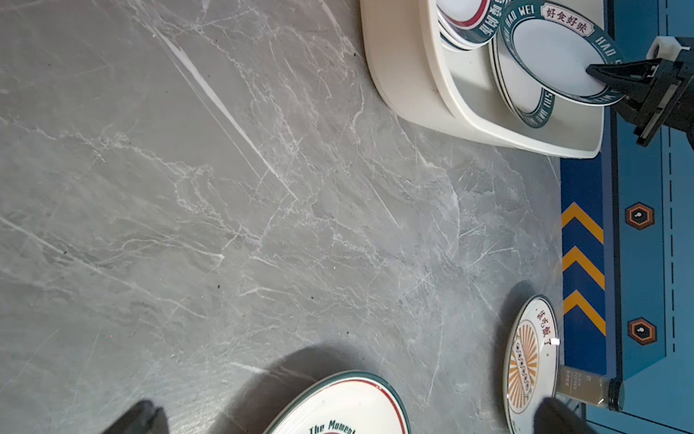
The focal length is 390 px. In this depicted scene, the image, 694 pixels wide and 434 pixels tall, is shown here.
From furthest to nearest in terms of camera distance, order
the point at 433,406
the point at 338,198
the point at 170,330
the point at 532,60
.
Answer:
the point at 532,60 > the point at 433,406 > the point at 338,198 > the point at 170,330

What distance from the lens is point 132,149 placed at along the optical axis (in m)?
0.213

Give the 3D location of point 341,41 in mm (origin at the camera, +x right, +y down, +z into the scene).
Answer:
(-5, -138, 320)

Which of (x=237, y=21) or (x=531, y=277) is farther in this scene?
(x=531, y=277)

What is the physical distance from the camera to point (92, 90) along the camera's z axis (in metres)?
0.200

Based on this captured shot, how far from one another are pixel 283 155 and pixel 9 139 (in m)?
0.152

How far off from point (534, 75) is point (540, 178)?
19.1 cm

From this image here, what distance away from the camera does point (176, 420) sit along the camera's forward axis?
236 millimetres

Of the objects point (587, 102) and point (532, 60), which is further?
point (532, 60)

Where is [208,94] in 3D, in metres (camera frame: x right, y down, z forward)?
(-0.088, -0.073, 0.243)

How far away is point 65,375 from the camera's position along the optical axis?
0.196m

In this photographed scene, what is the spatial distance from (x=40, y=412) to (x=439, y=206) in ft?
1.176

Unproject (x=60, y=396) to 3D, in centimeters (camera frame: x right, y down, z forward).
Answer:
(-14.1, 8.2, 19.5)

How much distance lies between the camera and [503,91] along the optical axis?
48.2cm

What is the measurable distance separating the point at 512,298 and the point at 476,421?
166 mm

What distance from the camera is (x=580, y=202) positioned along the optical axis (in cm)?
76.2

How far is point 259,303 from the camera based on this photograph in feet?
0.892

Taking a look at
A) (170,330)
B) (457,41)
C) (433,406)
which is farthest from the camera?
(433,406)

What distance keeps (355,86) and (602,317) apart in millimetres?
704

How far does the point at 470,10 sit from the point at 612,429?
78.1cm

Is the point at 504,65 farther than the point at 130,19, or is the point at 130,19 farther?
the point at 504,65

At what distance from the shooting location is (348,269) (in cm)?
33.1

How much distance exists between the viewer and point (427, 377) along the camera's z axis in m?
0.416
